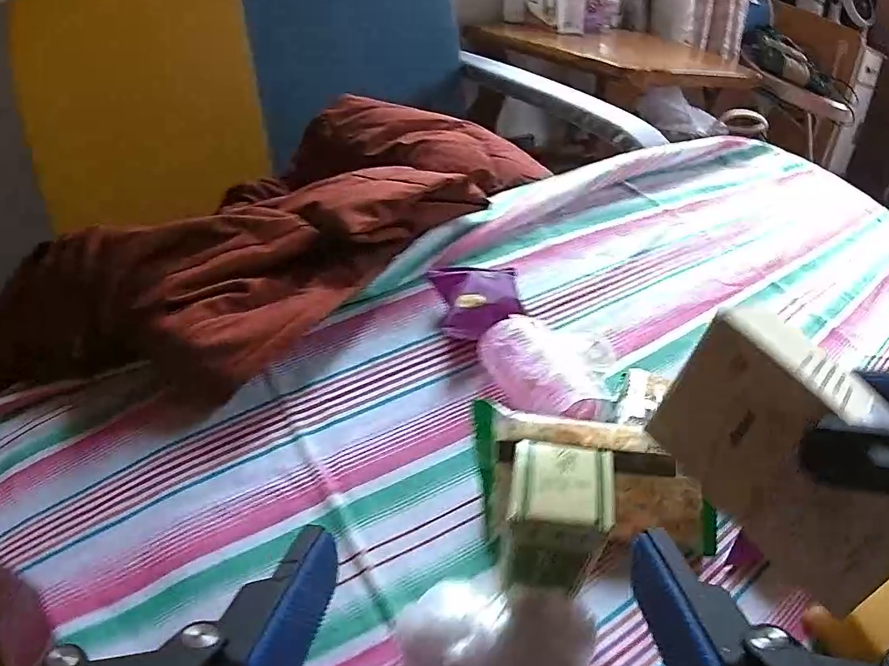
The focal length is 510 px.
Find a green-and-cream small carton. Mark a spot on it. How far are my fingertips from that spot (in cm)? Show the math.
Where the fingertips would meet: pixel (481, 530), depth ≈ 13.1 cm
Green-and-cream small carton: pixel (560, 495), depth ≈ 15.0 cm
Forward = object depth - fingertip depth = 15.0 - 13.1 = 1.9 cm
Right of the fingertips ≈ 2.4 cm
Down from the fingertips ≈ -0.5 cm
Straight-line distance = sqrt(forward^2 + right^2 + down^2) = sqrt(1.9^2 + 2.4^2 + (-0.5)^2) = 3.1 cm
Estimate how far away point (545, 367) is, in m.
0.242
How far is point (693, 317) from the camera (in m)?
0.324
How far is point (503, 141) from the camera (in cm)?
58.9
